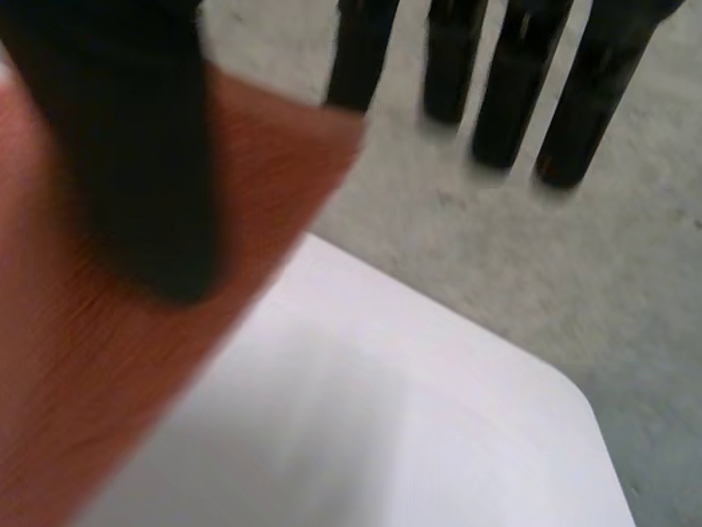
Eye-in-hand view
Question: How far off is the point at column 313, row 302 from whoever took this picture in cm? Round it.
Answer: 47 centimetres

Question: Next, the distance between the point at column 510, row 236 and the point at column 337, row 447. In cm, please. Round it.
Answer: 32 centimetres

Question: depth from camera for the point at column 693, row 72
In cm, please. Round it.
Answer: 46 centimetres

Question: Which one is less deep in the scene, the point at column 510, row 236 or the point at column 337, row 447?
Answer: the point at column 337, row 447

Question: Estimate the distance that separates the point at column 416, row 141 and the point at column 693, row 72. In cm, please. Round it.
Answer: 26 centimetres

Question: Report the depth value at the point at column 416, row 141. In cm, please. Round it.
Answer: 54 centimetres

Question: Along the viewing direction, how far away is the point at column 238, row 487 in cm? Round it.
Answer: 27 centimetres

